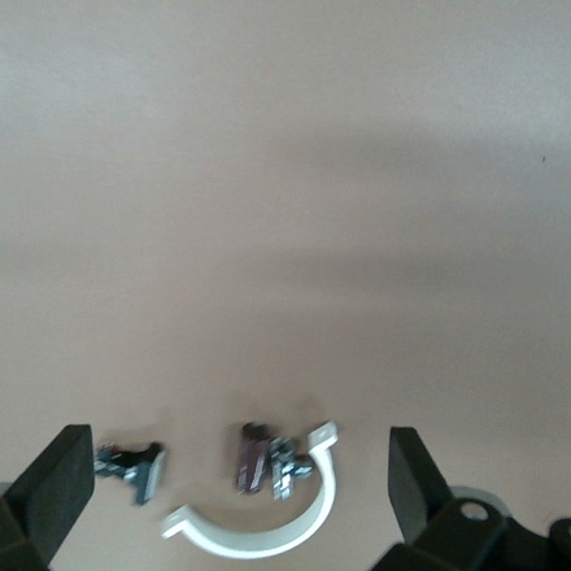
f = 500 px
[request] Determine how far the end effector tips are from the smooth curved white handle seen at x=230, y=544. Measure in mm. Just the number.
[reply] 405
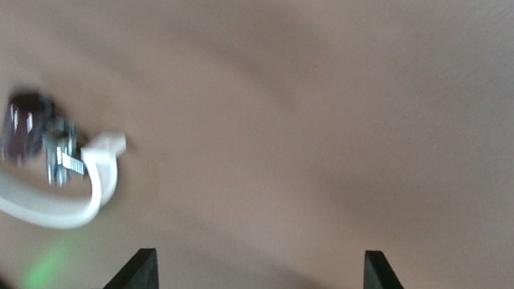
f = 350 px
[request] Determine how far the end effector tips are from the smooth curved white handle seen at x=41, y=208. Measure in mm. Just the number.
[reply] 280
